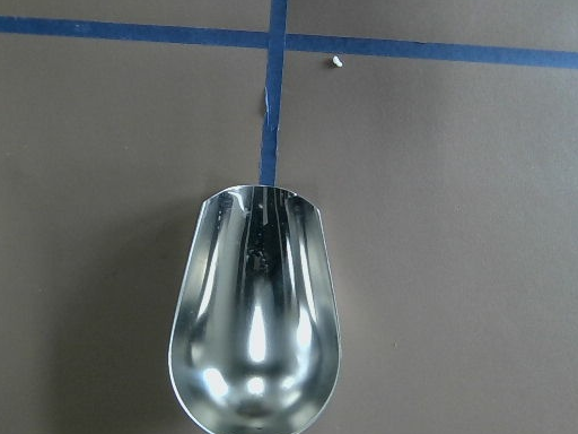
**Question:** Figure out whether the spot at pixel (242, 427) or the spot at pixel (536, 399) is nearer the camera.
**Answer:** The spot at pixel (242, 427)

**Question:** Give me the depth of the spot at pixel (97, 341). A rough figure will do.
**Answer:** 325 millimeters

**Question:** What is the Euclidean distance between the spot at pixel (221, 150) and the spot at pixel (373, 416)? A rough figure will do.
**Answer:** 194 millimeters

